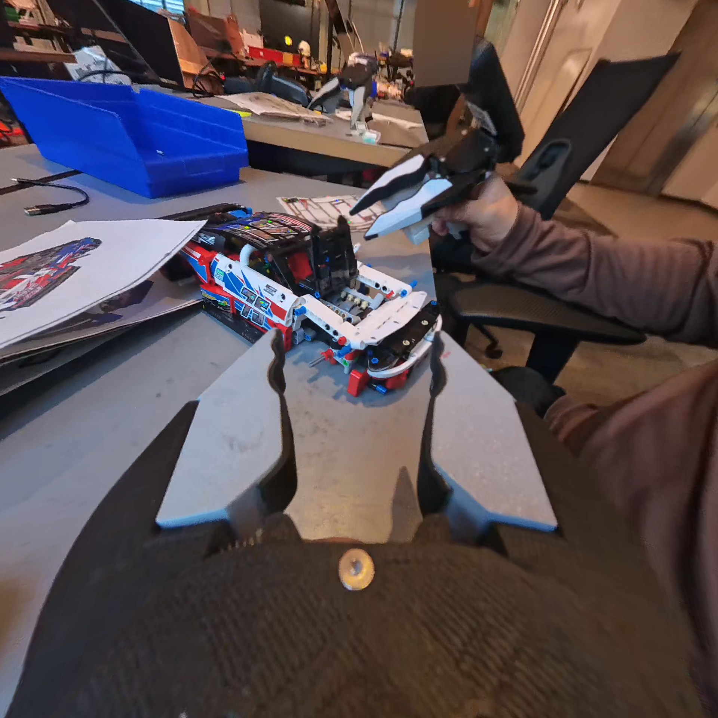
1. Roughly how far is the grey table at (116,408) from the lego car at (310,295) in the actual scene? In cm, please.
15.2
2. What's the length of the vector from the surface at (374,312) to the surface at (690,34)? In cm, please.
664.4
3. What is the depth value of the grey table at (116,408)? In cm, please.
19.7
